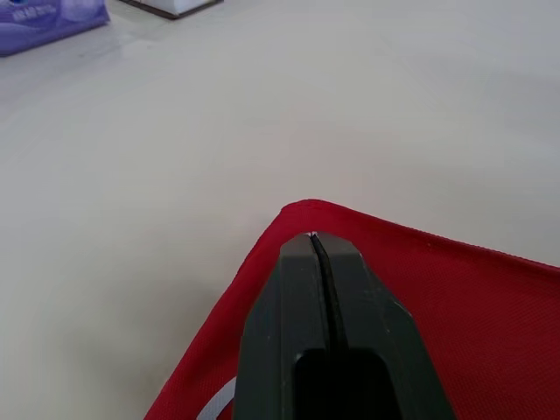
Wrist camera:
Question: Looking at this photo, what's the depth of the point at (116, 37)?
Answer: 11.7 in

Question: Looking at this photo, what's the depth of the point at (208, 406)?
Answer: 3.5 in

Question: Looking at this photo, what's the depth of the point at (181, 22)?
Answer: 12.5 in

